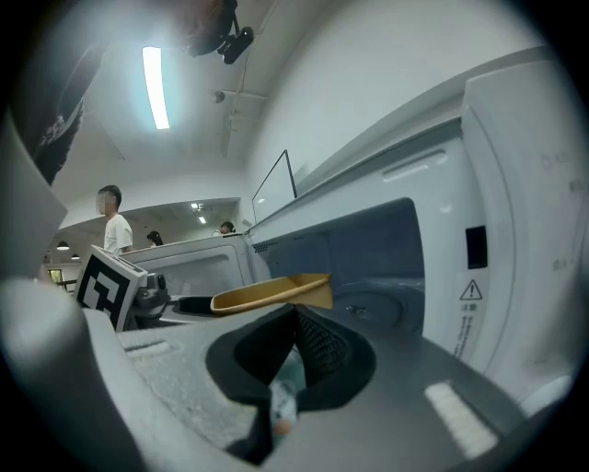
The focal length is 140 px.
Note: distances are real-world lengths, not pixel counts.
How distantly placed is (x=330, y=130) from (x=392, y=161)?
107.1 cm

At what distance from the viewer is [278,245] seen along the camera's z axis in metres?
0.34

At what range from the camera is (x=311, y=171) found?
3.643ft

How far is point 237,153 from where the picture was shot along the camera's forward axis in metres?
2.78

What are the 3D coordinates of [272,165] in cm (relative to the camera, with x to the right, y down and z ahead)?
(-31.2, -91.7, 174.1)

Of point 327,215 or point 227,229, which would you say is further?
point 227,229

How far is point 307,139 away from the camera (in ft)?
3.54

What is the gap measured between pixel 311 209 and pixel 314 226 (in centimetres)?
1.8

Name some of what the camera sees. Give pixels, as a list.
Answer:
- warning-triangle label (472, 289)

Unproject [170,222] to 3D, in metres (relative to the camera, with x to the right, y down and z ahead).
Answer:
(-4.292, -0.385, 3.802)

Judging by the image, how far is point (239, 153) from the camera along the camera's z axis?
109.97 inches

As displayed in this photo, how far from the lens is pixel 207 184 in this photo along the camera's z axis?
8.347 feet

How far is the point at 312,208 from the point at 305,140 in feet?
4.18

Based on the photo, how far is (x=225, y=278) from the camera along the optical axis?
268 millimetres

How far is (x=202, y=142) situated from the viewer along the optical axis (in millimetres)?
2224

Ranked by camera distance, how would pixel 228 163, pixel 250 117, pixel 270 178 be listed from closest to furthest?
pixel 270 178
pixel 250 117
pixel 228 163

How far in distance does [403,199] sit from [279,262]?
303 mm

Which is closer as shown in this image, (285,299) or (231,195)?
(285,299)
